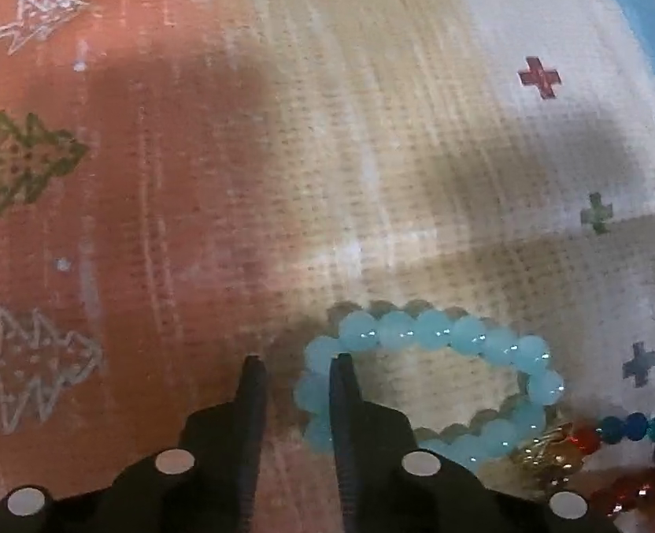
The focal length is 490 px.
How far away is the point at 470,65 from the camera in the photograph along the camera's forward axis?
0.538ft

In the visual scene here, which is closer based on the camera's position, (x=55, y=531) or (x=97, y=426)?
(x=55, y=531)

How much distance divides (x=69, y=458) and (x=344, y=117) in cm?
13.1

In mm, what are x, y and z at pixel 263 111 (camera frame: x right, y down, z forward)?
(-20, -49, 147)

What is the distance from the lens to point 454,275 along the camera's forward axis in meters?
0.14

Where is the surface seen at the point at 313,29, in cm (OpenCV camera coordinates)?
(-0.4, -8.4, 15.9)

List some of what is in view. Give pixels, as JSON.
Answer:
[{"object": "blue bracelet", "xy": [426, 380]}]

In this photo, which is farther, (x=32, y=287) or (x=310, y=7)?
(x=310, y=7)

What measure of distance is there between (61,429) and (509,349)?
13.0 centimetres

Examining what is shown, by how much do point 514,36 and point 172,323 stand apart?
167 millimetres

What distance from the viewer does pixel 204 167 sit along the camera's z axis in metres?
0.14

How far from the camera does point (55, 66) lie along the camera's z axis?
5.53 inches

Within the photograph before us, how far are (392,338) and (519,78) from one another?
11.2 cm

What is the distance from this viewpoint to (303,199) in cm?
14.1

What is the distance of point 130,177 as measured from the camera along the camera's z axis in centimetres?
13.5

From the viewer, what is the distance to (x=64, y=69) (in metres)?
0.14

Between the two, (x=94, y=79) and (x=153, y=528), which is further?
(x=94, y=79)

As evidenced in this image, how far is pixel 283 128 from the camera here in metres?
0.15
